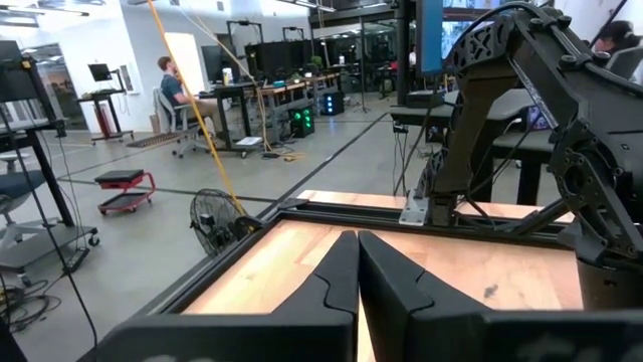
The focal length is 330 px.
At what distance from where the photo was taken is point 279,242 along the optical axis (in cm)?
69.9

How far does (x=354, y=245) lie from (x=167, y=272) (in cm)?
245.9

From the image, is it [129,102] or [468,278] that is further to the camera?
[129,102]

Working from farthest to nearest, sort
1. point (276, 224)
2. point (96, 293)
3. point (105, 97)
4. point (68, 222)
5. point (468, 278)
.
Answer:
point (105, 97) > point (68, 222) > point (96, 293) > point (276, 224) > point (468, 278)

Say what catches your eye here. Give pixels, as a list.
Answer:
- seated person (177,91)

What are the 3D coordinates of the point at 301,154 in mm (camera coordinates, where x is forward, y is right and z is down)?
(4636, -312, -420)

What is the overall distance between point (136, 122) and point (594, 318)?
710.9 centimetres

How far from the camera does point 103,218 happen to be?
314.6 cm

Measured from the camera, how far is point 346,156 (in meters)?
4.314

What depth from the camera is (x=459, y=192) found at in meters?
0.625

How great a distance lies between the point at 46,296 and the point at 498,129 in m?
2.749

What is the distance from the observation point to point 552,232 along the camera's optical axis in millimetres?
609

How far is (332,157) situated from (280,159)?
716mm

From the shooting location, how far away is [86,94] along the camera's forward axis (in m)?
5.678

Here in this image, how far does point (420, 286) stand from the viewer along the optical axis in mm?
67

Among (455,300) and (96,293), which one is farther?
(96,293)

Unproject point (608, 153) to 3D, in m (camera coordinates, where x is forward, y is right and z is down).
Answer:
(0.214, 0.189, -0.020)

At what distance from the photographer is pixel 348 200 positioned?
0.862 metres
